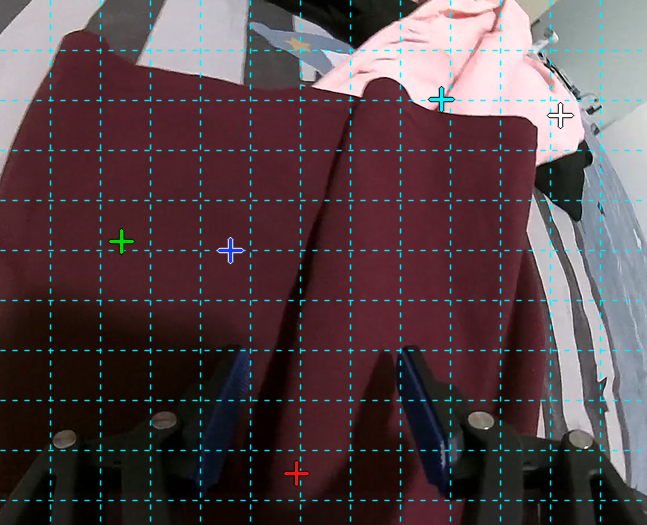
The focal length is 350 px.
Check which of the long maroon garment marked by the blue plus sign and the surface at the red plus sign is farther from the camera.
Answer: The long maroon garment marked by the blue plus sign.
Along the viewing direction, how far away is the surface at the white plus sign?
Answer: It's roughly 33.8 cm from the lens.
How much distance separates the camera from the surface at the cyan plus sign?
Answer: The depth is 24.9 cm.
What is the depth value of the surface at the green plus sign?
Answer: 11.9 cm.
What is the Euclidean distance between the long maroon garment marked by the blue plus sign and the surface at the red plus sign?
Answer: 8.9 cm or so.
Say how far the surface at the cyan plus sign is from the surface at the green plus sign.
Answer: Estimated: 24.8 cm.
